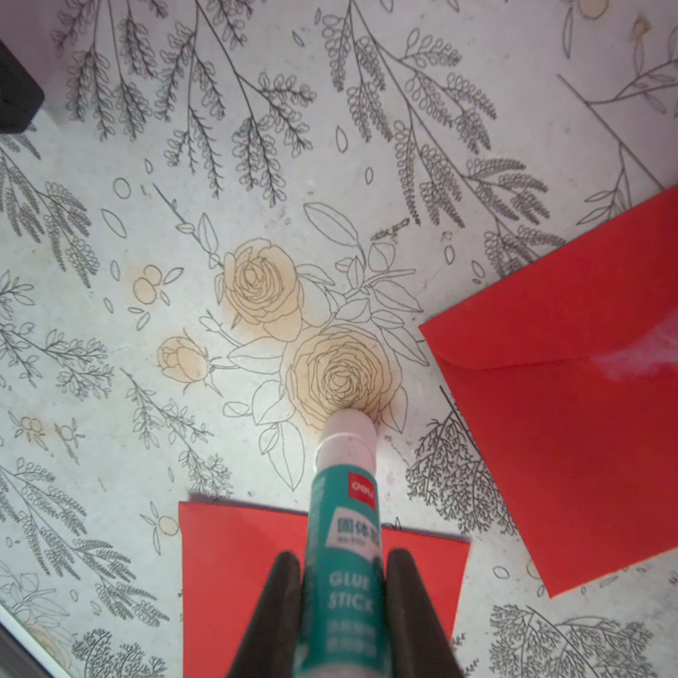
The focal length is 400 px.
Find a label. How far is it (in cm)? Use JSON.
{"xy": [345, 618], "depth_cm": 7.0}
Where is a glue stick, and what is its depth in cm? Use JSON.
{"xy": [341, 676], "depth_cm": 6.3}
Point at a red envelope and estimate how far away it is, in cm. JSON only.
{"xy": [642, 370], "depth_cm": 12.7}
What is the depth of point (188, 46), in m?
0.116
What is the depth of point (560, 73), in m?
0.112
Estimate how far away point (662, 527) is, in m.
0.139
